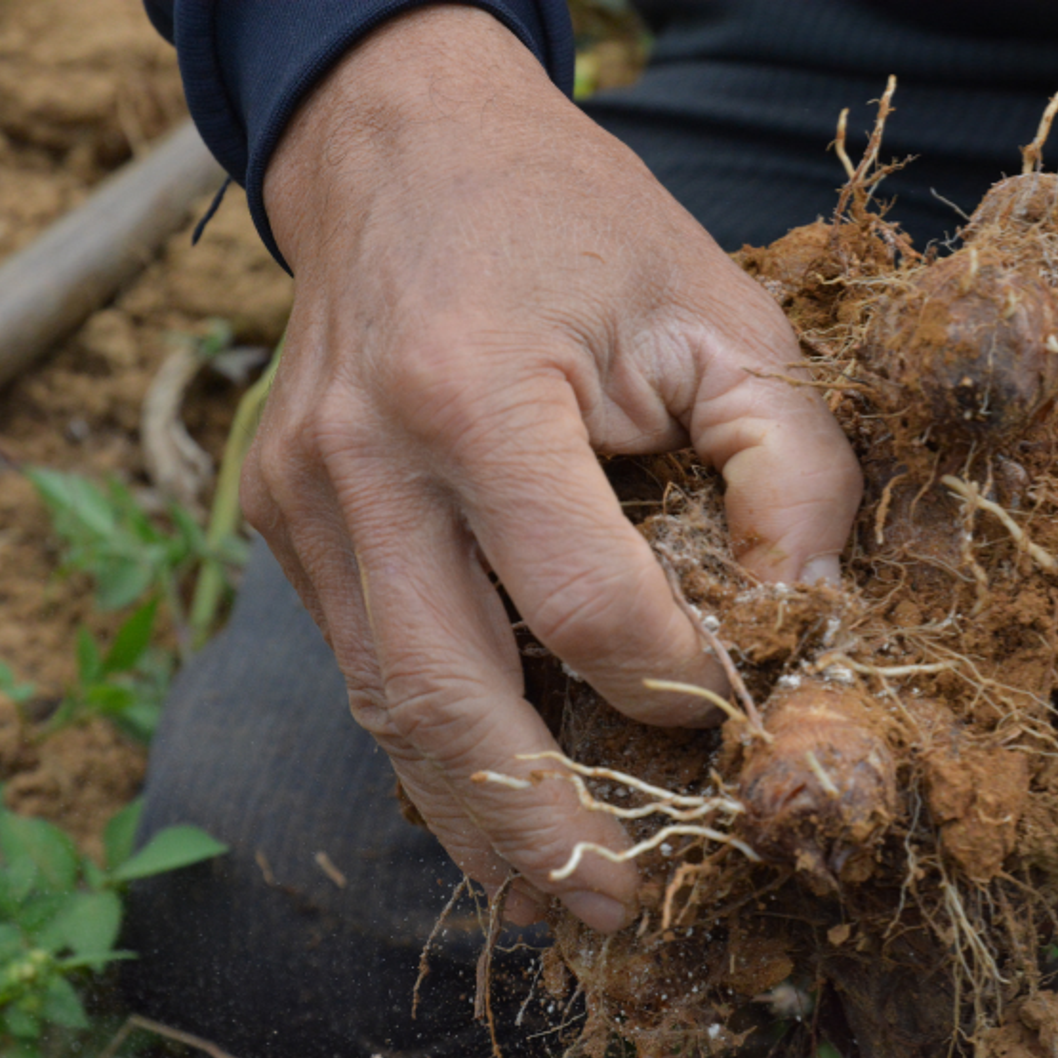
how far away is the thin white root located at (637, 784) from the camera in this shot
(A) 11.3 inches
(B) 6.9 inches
(A)
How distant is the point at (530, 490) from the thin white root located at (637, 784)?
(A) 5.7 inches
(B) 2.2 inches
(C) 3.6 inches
(B)
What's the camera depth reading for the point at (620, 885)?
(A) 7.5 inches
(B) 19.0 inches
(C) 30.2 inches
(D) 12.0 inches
(D)
